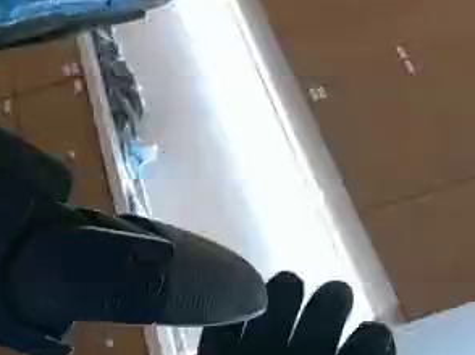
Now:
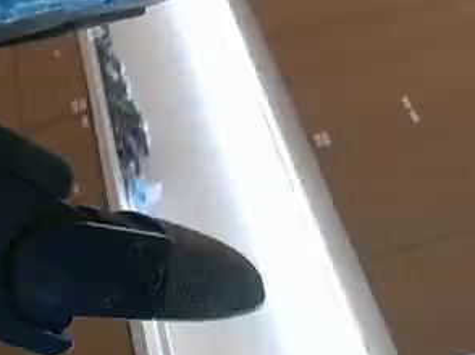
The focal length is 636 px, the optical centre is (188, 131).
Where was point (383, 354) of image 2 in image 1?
[385, 302]
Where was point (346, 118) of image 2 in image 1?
[341, 71]
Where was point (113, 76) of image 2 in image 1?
[104, 38]
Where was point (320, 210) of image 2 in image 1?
[318, 164]
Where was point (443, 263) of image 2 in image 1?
[442, 212]
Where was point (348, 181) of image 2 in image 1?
[345, 134]
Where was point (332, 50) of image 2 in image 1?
[324, 3]
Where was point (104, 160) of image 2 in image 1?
[99, 123]
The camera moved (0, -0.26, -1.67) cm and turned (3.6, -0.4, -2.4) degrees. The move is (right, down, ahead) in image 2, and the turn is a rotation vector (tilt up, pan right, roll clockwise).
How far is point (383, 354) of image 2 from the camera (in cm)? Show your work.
In image 1: (385, 302)
Lens distortion: small
With the camera's turn undone = (385, 302) rotated by (-3.6, 0.4, 2.4) degrees = (385, 355)
Shift in x = 385 - 383 = 2 px, too small to triangulate
Estimated depth ~ 177.1 cm
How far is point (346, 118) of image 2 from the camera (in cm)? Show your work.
In image 1: (341, 71)
Lens distortion: small
With the camera's turn undone = (341, 71) rotated by (-3.6, 0.4, 2.4) degrees = (347, 118)
Shift in x = 347 - 346 = 1 px, too small to triangulate
Estimated depth ~ 218.1 cm
